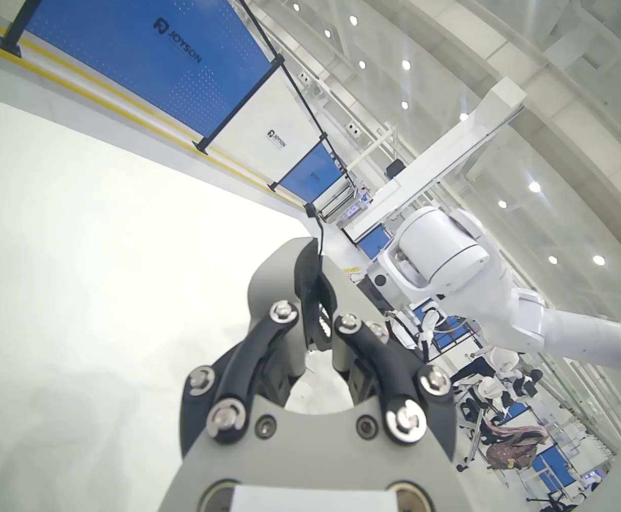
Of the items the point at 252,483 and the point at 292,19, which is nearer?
the point at 252,483

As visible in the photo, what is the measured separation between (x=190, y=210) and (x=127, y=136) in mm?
1746

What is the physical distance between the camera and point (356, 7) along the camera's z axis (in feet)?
15.475

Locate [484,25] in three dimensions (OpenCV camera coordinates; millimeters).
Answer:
(2808, -3757, 3481)

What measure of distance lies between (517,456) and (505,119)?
4.504m

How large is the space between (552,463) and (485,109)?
636.7 centimetres

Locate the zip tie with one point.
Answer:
(311, 210)

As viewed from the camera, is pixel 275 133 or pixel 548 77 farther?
pixel 548 77

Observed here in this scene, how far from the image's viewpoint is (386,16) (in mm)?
4503

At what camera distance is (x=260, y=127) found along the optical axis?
2.658 m

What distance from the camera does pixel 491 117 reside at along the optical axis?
3685 millimetres

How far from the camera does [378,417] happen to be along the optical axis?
2.40 inches

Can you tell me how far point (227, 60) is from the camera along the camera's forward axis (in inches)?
74.14

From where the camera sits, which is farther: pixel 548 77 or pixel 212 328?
pixel 548 77

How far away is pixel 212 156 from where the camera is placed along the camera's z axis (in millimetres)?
2574

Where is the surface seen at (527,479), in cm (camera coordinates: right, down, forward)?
(394.6, 409.5, 373.8)

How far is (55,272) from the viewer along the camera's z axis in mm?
182

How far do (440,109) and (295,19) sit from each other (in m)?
3.937
